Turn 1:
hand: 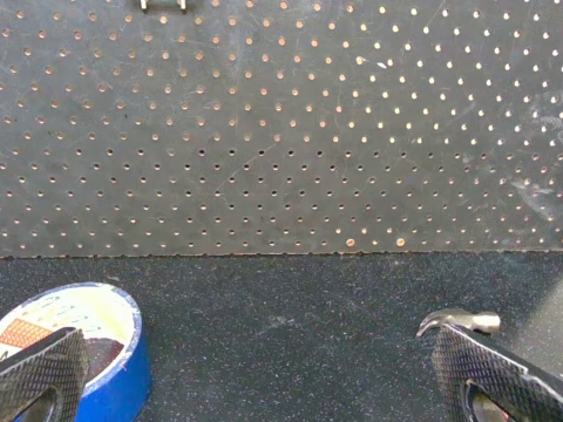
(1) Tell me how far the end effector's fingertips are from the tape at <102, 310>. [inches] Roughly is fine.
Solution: Looks like 8 inches.
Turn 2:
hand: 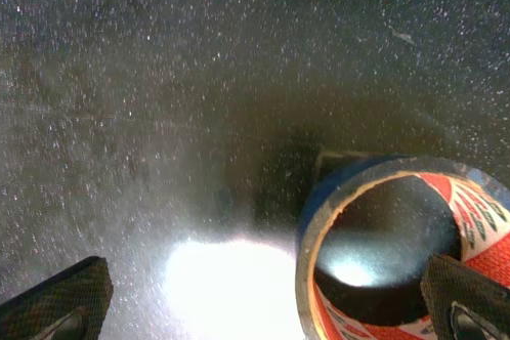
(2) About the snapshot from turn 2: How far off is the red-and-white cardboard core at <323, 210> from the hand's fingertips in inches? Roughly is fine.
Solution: About 1 inch.
